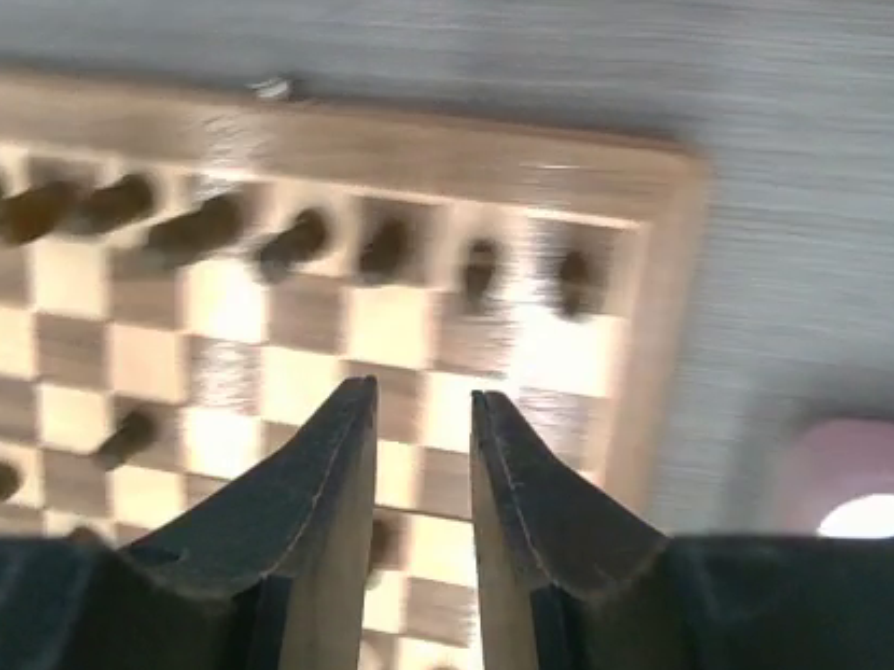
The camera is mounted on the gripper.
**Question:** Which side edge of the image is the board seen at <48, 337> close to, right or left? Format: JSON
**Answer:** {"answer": "left"}

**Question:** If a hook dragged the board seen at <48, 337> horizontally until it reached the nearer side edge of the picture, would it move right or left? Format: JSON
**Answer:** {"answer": "left"}

